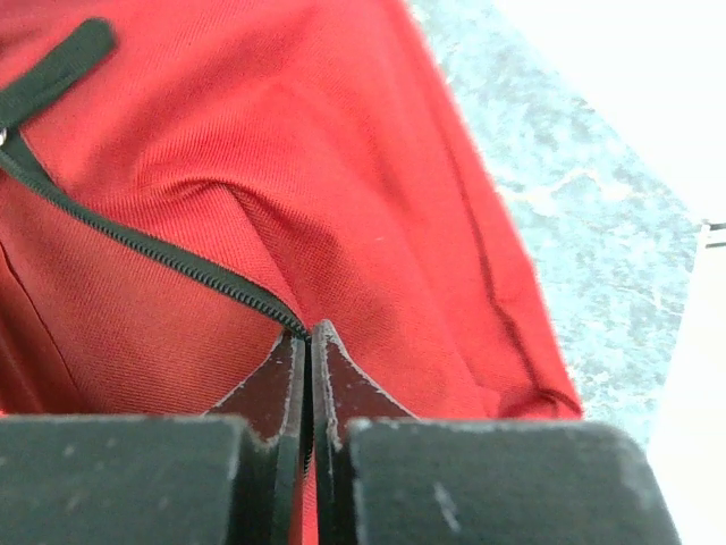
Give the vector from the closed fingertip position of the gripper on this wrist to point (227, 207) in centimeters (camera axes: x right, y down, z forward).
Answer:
(-3.4, -4.2, 3.0)

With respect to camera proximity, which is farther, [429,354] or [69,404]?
[429,354]

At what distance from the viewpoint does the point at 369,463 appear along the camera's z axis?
0.03m

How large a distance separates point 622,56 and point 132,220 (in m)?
0.44

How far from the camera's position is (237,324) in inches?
6.90

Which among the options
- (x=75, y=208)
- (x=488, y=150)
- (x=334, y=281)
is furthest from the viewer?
(x=488, y=150)

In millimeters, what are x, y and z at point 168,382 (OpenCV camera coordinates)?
(-70, 39, 169)

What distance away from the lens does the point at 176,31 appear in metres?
0.17

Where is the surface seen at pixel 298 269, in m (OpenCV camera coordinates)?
(-0.026, -0.001, 0.198)

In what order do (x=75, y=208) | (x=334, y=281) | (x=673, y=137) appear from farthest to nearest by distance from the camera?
(x=673, y=137) > (x=334, y=281) > (x=75, y=208)

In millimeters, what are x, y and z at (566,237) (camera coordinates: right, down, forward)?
(169, -29, 428)

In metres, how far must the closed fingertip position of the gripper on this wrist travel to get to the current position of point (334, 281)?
0.05

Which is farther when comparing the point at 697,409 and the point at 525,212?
the point at 697,409

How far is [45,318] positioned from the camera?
0.16 meters

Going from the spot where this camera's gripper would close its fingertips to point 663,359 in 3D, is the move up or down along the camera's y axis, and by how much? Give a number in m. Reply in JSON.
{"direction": "down", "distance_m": 0.065}

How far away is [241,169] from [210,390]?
0.271 feet

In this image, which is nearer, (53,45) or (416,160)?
(53,45)

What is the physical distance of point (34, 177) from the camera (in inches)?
5.98

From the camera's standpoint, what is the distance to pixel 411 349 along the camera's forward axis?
0.22 m

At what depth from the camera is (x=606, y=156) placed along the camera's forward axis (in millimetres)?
461

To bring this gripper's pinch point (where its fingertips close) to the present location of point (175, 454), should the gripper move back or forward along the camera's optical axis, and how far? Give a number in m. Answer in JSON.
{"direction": "back", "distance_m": 0.117}

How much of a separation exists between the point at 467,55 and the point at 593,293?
22.6 centimetres

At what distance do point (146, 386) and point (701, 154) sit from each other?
53.7 cm

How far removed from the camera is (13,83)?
156mm

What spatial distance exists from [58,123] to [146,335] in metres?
0.08

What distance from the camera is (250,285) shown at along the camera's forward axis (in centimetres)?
16.1

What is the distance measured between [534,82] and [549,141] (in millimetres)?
50
